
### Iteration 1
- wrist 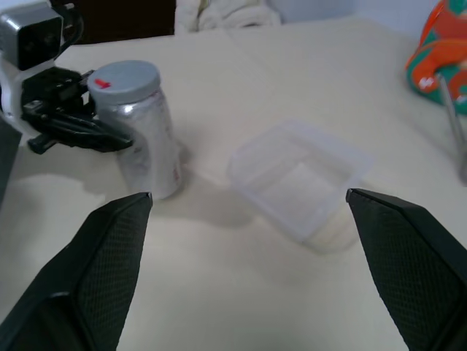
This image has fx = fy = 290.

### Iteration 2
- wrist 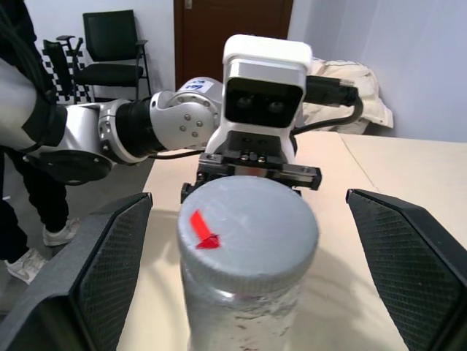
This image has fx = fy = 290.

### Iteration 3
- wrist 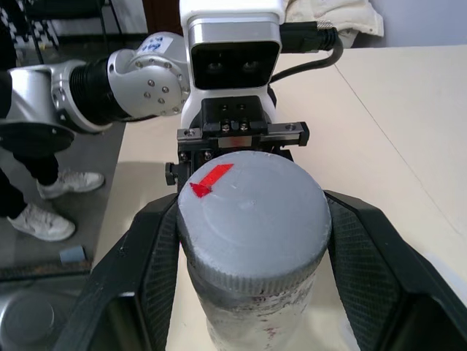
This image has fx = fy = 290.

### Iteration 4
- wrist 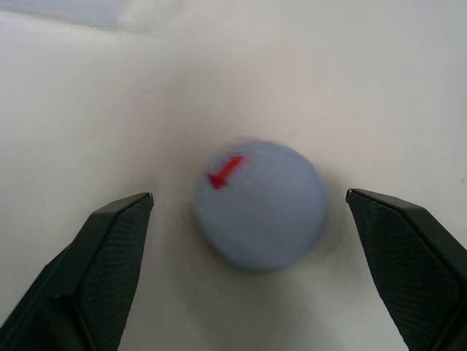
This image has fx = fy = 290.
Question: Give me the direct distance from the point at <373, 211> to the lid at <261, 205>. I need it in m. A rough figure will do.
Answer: Approx. 0.03 m

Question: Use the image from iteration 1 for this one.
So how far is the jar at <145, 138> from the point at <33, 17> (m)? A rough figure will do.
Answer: Approx. 0.11 m

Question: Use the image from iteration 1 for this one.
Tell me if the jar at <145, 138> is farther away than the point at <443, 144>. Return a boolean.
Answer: False

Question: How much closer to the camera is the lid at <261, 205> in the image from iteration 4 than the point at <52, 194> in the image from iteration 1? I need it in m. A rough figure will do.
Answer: 0.21 m

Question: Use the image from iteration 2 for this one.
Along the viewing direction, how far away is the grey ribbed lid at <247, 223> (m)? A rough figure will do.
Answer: Approx. 0.10 m

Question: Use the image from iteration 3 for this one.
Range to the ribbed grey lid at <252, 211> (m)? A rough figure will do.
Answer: Approx. 0.09 m

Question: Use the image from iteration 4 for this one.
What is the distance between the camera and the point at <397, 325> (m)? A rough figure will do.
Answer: Approx. 0.07 m

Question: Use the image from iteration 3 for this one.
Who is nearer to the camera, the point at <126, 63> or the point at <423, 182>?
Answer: The point at <126, 63>

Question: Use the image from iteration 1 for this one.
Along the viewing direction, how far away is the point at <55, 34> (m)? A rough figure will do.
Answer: Approx. 0.22 m

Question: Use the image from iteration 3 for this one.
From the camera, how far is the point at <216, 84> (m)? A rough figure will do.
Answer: Approx. 0.16 m

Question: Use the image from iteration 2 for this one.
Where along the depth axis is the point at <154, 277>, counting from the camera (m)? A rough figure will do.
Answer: Approx. 0.29 m

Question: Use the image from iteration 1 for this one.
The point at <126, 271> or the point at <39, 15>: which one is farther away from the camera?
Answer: The point at <39, 15>

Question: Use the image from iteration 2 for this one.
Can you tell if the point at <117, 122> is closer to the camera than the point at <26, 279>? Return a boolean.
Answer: True

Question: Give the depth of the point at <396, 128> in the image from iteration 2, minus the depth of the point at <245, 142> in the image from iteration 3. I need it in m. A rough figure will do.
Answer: 0.88 m

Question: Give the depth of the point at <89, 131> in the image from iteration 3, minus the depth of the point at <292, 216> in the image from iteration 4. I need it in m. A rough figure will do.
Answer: 0.19 m

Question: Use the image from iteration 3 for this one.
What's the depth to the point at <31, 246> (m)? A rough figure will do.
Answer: Approx. 1.07 m

